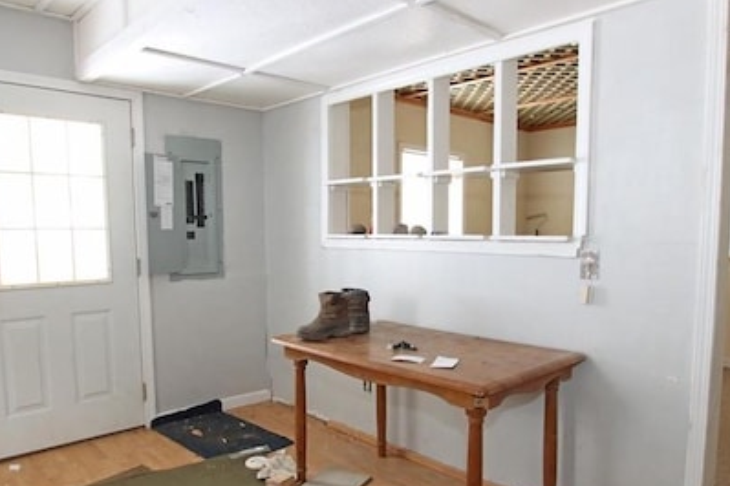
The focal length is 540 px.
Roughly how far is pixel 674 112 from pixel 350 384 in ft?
7.60

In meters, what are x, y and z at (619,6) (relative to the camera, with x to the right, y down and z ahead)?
(1.00, -0.92, 2.21)

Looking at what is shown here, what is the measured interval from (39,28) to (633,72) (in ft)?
9.91

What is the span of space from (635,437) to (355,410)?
67.9 inches

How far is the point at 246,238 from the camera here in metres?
3.97

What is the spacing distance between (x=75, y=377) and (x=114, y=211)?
3.38ft

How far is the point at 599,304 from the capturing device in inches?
89.4

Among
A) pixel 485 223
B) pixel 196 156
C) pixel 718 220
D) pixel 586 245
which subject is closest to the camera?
pixel 718 220

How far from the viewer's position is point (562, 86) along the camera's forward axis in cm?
450

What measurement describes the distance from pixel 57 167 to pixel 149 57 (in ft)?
3.03

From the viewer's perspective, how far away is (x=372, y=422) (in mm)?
3291

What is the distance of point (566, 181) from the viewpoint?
6274 mm

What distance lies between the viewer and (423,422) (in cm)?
296

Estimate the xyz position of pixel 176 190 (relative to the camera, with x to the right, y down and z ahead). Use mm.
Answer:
(-1244, -333, 3592)

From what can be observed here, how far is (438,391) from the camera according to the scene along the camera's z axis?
197 cm

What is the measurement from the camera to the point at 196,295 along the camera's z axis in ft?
12.2

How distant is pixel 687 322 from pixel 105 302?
3.09 metres

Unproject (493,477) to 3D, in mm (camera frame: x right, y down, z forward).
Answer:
(638, 1179, 2627)

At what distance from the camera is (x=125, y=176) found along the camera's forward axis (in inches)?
133

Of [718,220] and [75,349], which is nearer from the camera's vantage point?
[718,220]

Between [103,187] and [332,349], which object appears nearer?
[332,349]

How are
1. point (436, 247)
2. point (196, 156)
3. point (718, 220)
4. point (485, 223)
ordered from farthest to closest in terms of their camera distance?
point (485, 223) → point (196, 156) → point (436, 247) → point (718, 220)

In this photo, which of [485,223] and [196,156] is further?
[485,223]
